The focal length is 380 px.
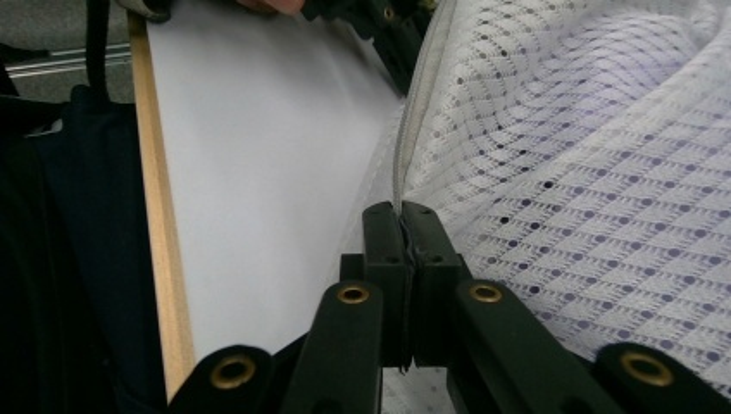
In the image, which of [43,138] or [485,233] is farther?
[43,138]

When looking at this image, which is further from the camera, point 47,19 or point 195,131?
point 47,19

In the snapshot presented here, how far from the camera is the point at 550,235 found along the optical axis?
0.144 m

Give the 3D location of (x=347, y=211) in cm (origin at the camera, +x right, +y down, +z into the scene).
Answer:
(-0.8, 0.2, 18.2)

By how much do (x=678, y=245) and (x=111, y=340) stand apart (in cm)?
26.3

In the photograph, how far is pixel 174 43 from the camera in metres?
0.225

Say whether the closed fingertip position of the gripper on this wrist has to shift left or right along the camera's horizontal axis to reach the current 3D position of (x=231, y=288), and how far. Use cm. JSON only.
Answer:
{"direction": "left", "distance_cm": 6.5}

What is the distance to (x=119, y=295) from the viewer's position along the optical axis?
0.208m

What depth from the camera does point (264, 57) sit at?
0.227m

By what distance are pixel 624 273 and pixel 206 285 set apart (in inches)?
6.36

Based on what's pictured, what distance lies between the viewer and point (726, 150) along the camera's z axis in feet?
0.475

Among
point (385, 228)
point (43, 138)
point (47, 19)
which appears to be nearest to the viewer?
point (385, 228)

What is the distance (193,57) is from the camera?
0.222 metres

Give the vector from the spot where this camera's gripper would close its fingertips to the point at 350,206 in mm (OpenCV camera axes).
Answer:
(-16, -7, 72)

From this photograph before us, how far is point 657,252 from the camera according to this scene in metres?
0.132

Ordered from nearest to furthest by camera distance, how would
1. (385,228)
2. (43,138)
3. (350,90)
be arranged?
(385,228)
(350,90)
(43,138)

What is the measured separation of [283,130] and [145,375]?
0.146 m

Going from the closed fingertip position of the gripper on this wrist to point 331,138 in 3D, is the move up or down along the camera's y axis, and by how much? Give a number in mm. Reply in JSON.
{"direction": "up", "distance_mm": 43}

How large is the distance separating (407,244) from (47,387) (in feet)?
0.663

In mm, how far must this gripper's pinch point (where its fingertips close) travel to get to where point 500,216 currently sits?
64

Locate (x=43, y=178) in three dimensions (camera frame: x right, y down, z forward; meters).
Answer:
(-0.200, -0.018, 0.232)

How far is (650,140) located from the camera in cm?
15.4

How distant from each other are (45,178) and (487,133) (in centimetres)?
26.3

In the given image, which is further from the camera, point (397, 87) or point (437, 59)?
point (397, 87)

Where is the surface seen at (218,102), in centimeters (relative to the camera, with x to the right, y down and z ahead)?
(-8.1, -5.8, 20.6)

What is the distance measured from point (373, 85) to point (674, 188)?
15.4cm

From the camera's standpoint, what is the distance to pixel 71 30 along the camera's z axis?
1.128 m
